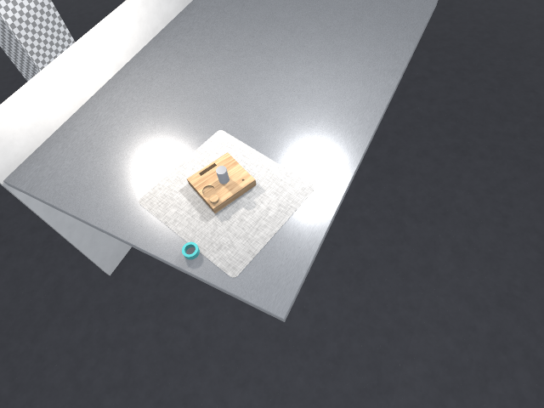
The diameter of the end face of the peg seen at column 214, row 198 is 1.1 inches.
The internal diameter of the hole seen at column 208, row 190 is 1.6 inches.
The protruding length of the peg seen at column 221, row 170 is 2.0 inches.
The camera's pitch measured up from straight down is 33 degrees.
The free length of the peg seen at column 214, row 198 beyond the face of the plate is 0.4 inches.
